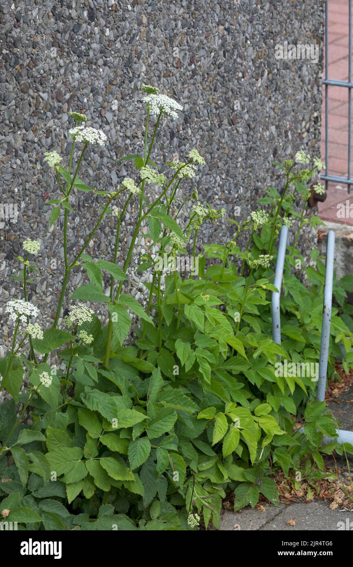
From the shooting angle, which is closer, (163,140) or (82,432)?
(82,432)

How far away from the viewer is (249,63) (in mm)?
4301

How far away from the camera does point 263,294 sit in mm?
3572

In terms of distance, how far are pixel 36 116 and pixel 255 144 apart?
6.35 ft

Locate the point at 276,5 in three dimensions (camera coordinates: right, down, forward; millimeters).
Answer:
(657, -1830, 4492)

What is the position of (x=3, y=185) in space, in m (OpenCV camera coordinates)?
(-0.71, -0.40, 2.82)

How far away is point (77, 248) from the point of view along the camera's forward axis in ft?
10.7

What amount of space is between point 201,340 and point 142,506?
2.65 feet

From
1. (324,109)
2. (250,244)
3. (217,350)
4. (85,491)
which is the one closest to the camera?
(85,491)

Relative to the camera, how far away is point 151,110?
2.95 metres

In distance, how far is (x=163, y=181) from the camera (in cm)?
310

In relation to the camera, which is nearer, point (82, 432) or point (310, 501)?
point (82, 432)

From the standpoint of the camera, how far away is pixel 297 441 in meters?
3.62

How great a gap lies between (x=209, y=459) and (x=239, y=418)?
25cm

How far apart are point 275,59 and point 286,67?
0.16m

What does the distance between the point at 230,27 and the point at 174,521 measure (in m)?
2.83

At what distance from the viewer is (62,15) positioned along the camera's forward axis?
2990mm

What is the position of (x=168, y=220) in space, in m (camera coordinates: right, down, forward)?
(-0.03, -0.27, 2.89)

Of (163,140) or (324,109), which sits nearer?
(163,140)

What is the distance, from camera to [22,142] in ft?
9.44

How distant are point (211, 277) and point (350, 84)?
7.43 ft

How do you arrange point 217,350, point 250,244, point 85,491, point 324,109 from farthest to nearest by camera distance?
point 324,109
point 250,244
point 217,350
point 85,491

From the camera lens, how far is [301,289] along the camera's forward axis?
4281mm
